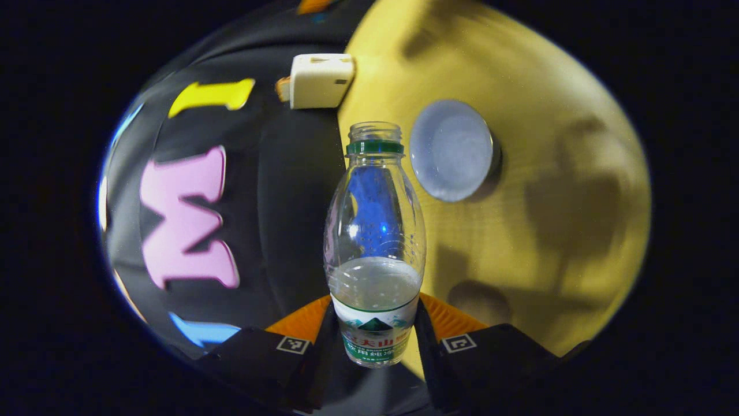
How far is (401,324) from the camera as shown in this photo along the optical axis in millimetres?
94

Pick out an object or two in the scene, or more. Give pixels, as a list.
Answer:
- teacup (452, 151)
- tilted water bottle (375, 242)

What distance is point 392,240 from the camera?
87 mm

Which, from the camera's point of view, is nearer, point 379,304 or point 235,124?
point 379,304

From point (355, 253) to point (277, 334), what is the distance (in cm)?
6.6

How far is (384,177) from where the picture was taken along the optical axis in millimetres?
89

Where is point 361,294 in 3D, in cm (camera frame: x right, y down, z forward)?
(-0.7, 4.9, 8.9)

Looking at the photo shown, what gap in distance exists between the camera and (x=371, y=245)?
0.086 meters

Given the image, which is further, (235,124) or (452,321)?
(235,124)

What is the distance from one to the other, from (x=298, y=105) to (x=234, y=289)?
57.1cm

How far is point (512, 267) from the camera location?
11.3 centimetres

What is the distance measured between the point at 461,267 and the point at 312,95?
0.552 meters

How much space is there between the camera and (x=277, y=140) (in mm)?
406

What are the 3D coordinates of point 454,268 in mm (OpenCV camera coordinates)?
(85, 68, 175)

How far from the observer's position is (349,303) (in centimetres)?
9.1

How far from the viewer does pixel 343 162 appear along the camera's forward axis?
504 mm

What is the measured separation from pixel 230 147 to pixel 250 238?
26.0 cm

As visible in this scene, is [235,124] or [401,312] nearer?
[401,312]
